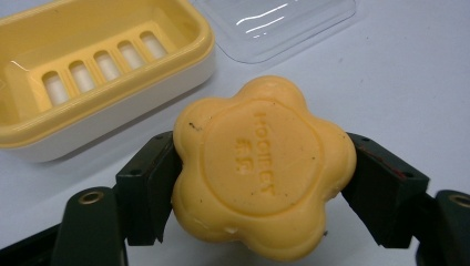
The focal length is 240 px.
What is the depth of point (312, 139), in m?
0.066
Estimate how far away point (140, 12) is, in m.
0.179
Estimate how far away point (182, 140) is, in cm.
6.9
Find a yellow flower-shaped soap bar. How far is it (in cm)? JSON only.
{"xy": [268, 156], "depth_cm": 6.4}
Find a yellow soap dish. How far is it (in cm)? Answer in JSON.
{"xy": [102, 58], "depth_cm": 17.0}
